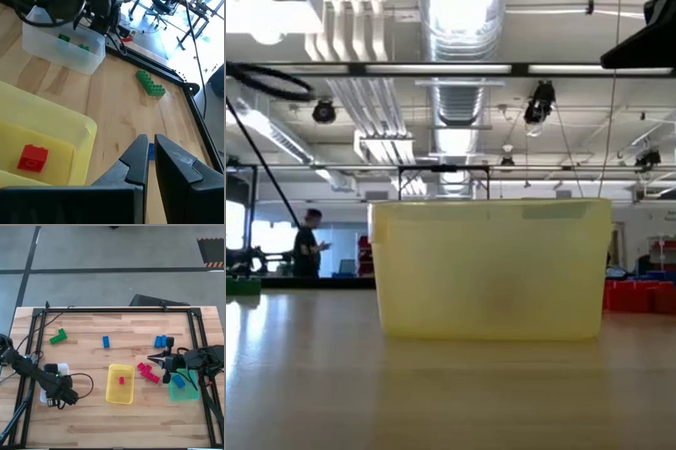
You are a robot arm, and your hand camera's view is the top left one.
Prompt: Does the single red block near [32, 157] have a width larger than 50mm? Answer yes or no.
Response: no

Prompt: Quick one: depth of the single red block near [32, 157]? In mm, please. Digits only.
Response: 268

